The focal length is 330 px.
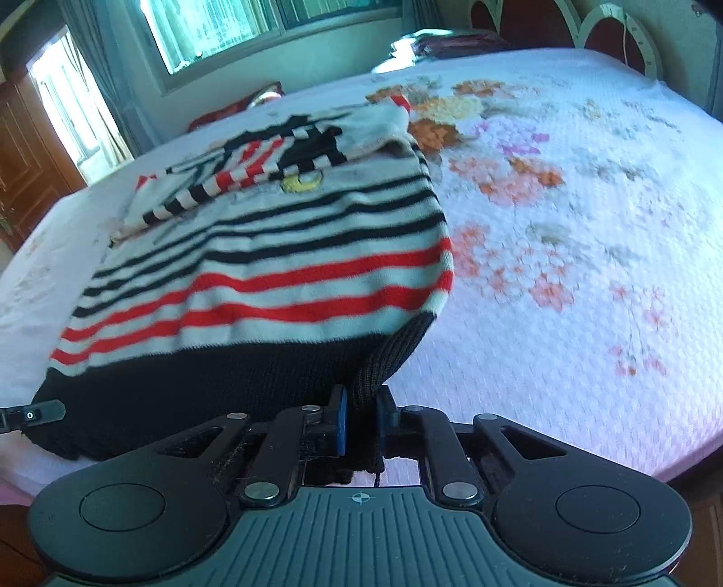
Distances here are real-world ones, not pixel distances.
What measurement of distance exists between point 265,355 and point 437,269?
125 mm

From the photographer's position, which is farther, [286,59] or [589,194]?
[286,59]

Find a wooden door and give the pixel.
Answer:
(17, 149)

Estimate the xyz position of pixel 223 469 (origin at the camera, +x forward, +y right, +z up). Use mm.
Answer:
(65, -30, -35)

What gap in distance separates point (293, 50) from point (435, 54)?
1.132 metres

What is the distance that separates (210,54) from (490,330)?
2.389m

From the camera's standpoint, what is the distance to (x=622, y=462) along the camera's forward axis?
0.119m

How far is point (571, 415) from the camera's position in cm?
14.4

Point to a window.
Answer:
(225, 27)

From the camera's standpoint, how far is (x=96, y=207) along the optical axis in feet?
1.884

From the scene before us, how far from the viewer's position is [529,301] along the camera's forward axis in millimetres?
194

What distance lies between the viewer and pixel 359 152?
1.130 feet

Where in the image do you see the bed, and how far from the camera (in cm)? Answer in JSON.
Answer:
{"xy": [587, 225], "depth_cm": 22.2}

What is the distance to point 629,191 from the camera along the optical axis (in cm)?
23.5

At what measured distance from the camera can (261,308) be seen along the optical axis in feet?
0.773

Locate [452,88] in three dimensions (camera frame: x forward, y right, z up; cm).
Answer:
(48.1, 16.4, 39.4)

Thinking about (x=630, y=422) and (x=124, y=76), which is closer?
(x=630, y=422)

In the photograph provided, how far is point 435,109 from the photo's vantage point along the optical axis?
427 mm

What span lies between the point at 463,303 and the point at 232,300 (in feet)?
0.542

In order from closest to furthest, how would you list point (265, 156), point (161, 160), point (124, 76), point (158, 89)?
1. point (265, 156)
2. point (161, 160)
3. point (124, 76)
4. point (158, 89)
